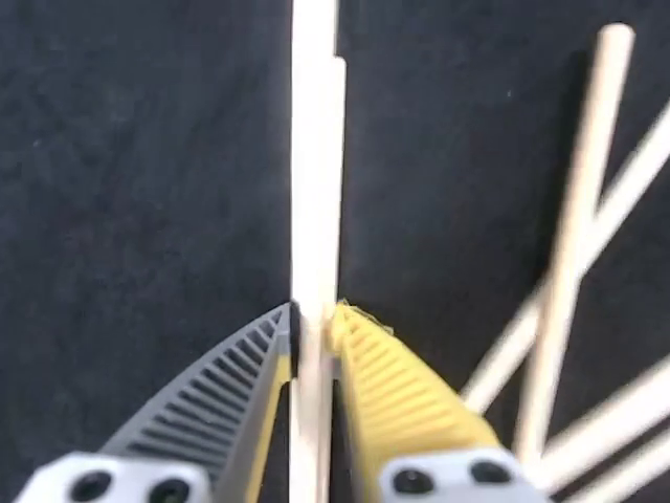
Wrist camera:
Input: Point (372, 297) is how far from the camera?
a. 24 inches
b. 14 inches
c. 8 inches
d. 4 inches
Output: d. 4 inches
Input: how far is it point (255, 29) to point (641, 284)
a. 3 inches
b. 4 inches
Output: b. 4 inches
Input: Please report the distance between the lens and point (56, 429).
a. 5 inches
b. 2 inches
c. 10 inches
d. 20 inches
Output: a. 5 inches
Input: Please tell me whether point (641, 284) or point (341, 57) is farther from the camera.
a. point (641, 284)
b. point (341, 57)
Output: a. point (641, 284)
